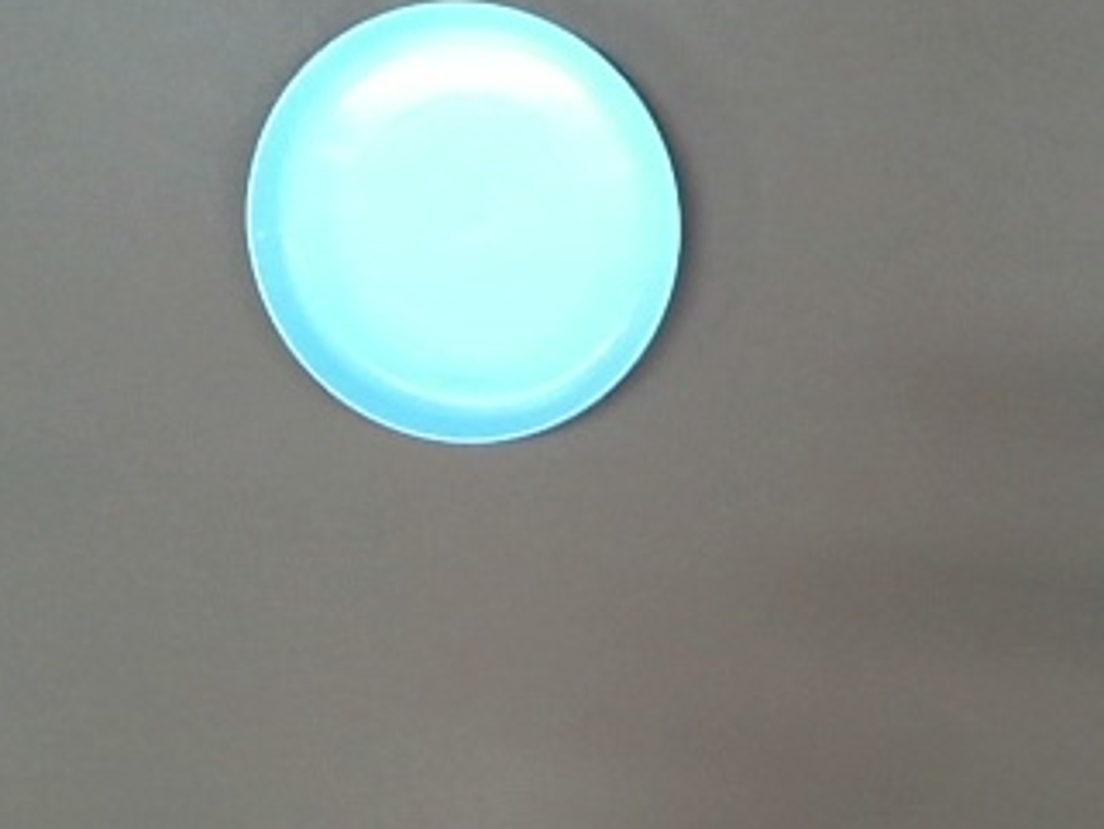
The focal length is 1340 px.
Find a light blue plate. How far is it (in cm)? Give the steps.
Pixel: (466, 221)
Edges: (464, 5), (464, 442)
Span in pixels = 442 − 5 = 437 px
Actual span ≈ 18.6 cm
Depth = focal length × actual span / span in pixels = 1340 × 18.6 / 437 = 57.0 cm
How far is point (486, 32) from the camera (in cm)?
55.8
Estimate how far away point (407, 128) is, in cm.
57.0
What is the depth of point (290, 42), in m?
0.57
